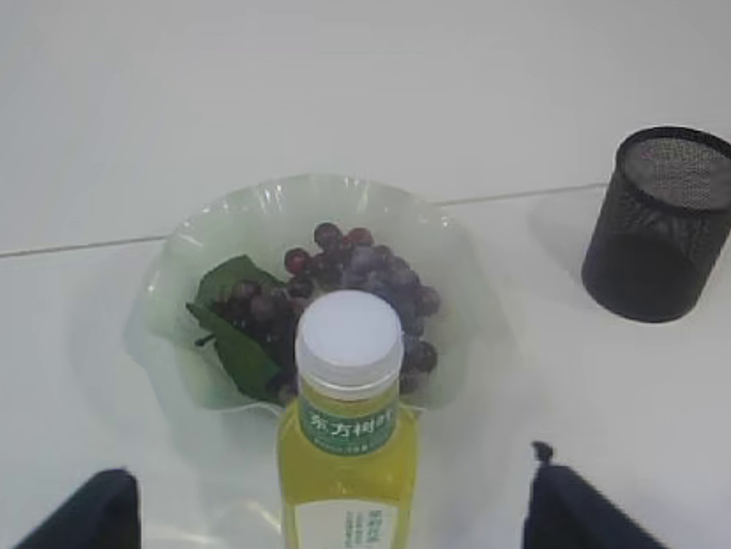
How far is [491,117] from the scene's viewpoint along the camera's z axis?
0.758m

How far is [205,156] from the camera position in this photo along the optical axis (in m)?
0.711

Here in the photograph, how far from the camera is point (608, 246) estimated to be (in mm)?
584

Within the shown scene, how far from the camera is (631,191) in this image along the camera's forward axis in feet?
1.789

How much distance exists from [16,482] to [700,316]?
1.486ft

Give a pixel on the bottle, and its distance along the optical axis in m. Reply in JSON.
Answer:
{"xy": [348, 456], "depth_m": 0.346}

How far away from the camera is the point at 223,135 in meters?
0.732

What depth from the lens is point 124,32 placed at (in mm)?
838

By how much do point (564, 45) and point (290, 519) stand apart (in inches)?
23.74

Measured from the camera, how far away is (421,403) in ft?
1.602

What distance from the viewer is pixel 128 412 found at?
1.750 feet

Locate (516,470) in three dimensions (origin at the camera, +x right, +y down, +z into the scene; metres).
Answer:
(0.089, 0.116, 0.515)

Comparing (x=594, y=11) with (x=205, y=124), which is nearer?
(x=205, y=124)

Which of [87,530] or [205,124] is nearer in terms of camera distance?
[87,530]

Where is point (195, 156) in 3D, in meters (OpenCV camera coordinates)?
(-0.140, -0.097, 0.711)

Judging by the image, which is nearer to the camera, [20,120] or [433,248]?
[433,248]

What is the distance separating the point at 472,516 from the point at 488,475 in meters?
0.029

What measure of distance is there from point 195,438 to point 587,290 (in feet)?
0.948
